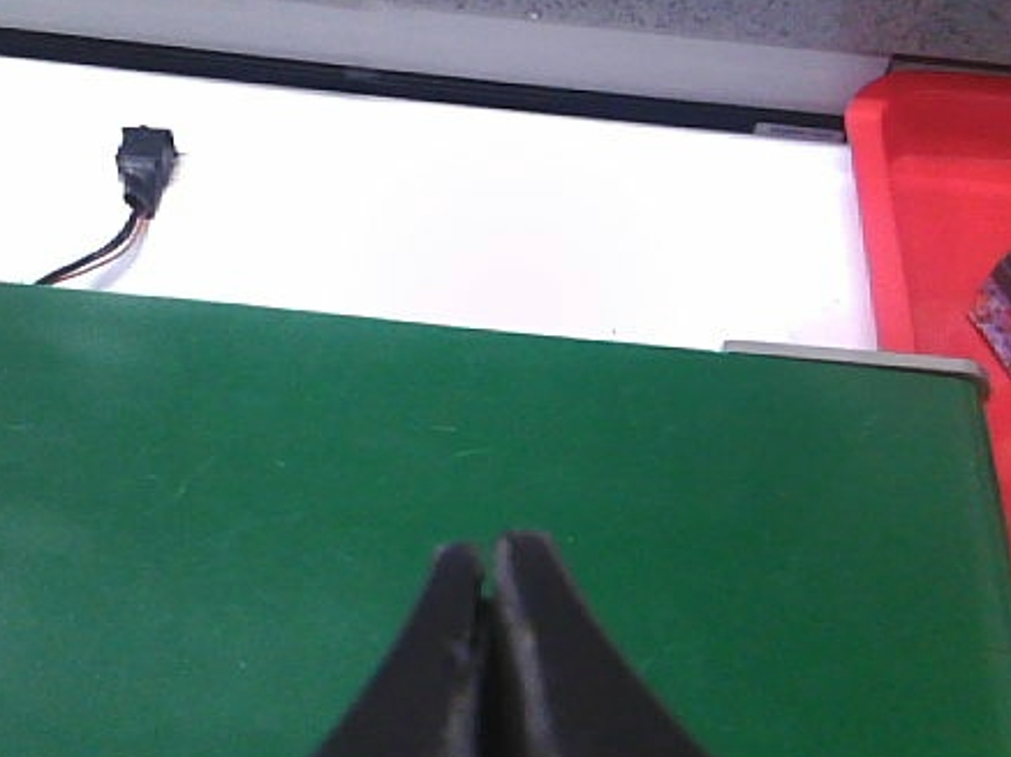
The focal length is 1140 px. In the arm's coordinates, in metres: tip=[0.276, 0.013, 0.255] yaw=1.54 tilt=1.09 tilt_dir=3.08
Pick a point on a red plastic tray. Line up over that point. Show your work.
Red plastic tray: at (958, 153)
Where the gripper would land: below the picture
Error right in the picture ≈ 0.206 m
Error up in the picture ≈ 0.315 m
Picture right, in the arm's axes = (cos(yaw), sin(yaw)) = (cos(1.54), sin(1.54)) = (0.031, 1.000)
Picture up, in the arm's axes = (-sin(yaw), cos(yaw)) = (-1.000, 0.031)
Move = error right · picture right + error up · picture up = 0.206 · (0.031, 1.000) + 0.315 · (-1.000, 0.031) = (-0.309, 0.216) m
New position = tip + move = (0.276, 0.013) + (-0.309, 0.216) = (-0.033, 0.229) m
Length of the move = √((-0.309)² + 0.216²) = 0.377 m
Lined up to begin with (within 0.02 m)? 0.377 ≥ 0.02, so no
